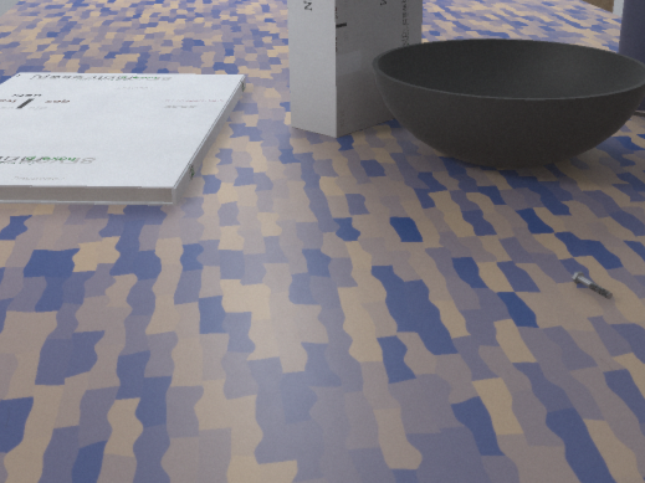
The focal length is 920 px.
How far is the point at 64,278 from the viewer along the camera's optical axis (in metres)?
0.388

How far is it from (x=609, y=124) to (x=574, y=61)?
113mm

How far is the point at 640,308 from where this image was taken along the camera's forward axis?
353 millimetres

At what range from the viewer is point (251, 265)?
397 mm

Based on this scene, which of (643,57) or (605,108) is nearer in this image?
(605,108)

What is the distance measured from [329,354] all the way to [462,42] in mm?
328

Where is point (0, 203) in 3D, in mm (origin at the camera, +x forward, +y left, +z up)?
(470, 161, 19)

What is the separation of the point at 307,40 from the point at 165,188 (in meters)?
0.152

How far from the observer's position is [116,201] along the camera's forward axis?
1.533 feet

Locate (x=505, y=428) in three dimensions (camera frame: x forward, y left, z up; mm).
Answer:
(282, -57, -58)

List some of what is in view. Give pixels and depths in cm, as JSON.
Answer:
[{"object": "book", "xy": [62, 142], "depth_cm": 53.2}, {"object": "bowl", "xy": [510, 76], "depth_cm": 59.4}]

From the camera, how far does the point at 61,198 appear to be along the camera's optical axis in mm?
469

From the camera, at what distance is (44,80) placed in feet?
2.206

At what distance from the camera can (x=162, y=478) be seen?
0.865 feet

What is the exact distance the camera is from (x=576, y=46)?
574mm

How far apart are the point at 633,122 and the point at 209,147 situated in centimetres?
27.7
